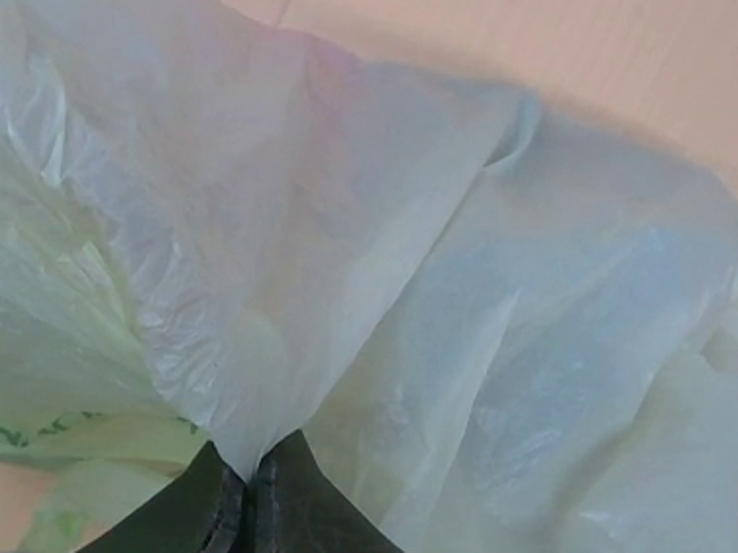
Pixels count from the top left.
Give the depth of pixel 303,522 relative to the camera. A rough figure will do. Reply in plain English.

In camera coordinates, pixel 303,522 has a depth of 9 cm.

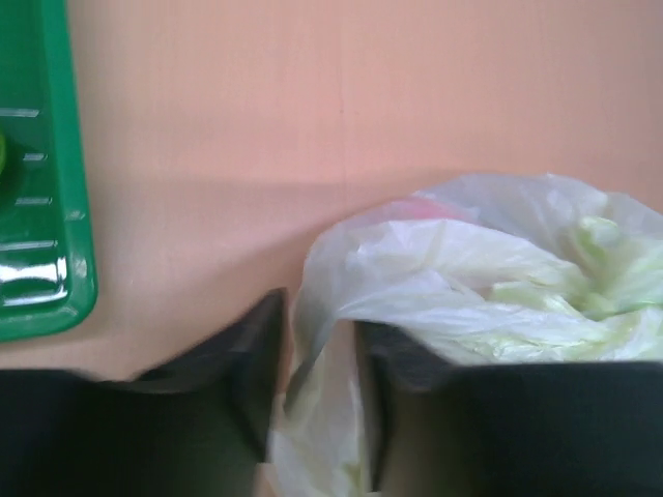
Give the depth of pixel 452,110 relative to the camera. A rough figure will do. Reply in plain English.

In camera coordinates, pixel 452,110 has a depth of 39 cm.

